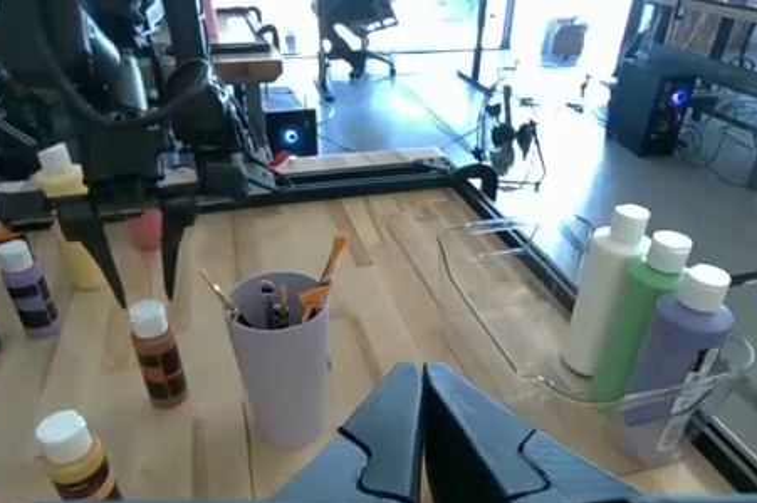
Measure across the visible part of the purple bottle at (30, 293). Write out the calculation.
Actual size ≈ 10.2 cm
Edge pixels: (9, 242), (48, 337)
Apparent size = √((48 - 9)² + (337 - 242)²) = 103 px
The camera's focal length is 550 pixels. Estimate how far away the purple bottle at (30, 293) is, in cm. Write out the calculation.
Distance = focal length · actual size / apparent size = 550 · 10.2 / 103 = 54.5 cm
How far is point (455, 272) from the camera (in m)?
0.672
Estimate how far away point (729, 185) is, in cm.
290.4
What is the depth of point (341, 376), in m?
0.515
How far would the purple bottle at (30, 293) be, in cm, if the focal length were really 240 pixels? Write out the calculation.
Distance = focal length · actual size / apparent size = 240 · 10.2 / 103 = 23.8 cm
